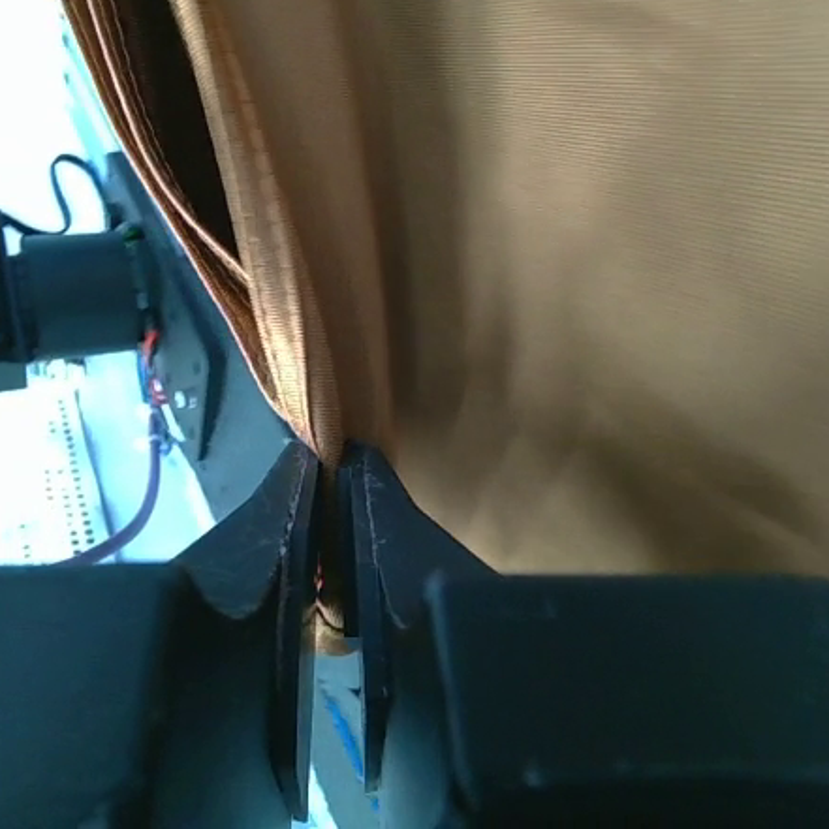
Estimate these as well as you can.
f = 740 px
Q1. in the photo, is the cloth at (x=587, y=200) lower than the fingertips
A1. No.

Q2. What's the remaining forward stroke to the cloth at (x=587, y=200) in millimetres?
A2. 15 millimeters.

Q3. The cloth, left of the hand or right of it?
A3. Right.

